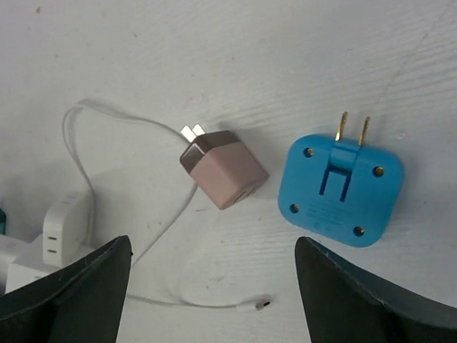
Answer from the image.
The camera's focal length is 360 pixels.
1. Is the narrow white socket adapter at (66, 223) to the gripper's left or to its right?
Left, I think.
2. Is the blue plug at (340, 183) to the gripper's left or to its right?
Right, I think.
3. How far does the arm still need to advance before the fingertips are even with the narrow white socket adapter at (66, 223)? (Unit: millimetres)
Roughly 96 mm ahead of the tips.
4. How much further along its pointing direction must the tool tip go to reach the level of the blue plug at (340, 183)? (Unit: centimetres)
5.4 cm forward.
